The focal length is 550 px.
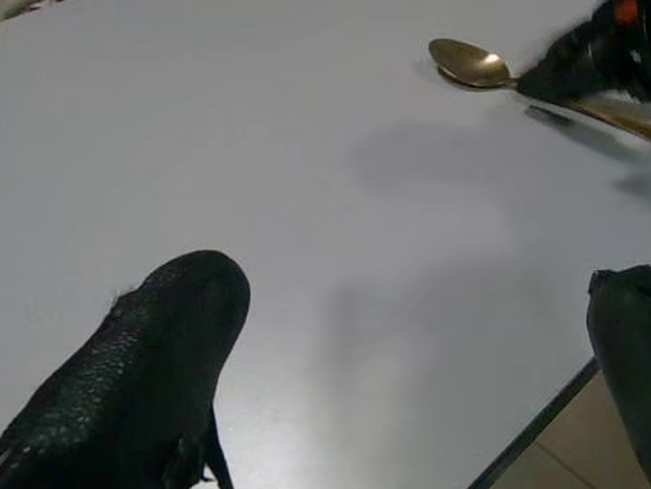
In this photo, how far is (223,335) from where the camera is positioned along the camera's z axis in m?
0.093

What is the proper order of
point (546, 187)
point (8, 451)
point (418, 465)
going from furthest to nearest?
point (546, 187) → point (418, 465) → point (8, 451)

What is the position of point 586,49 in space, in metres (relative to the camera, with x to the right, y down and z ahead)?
(0.135, -0.101, 0.273)

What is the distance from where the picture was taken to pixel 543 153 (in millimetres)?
310

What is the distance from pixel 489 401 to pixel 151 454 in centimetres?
17.6

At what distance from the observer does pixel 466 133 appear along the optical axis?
33.5cm

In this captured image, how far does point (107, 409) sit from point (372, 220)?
242 millimetres

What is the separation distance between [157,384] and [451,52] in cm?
36.6

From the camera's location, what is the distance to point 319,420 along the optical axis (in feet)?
0.740

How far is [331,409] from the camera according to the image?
22.8cm

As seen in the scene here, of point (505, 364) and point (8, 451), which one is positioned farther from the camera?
point (505, 364)

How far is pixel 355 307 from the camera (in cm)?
26.0

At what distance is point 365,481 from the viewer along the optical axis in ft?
0.677

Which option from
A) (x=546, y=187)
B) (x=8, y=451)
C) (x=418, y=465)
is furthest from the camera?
(x=546, y=187)

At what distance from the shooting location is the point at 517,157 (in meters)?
0.312

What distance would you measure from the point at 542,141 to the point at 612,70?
0.202 ft

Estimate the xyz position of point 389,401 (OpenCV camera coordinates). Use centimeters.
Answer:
(2.6, 6.4, 22.6)

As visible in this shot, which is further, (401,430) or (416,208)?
(416,208)

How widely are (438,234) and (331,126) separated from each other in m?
0.122

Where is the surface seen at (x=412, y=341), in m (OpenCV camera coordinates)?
(0.039, 0.043, 0.242)

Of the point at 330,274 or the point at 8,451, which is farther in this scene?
the point at 330,274

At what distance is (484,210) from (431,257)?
4.3cm

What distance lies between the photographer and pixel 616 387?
0.090 meters
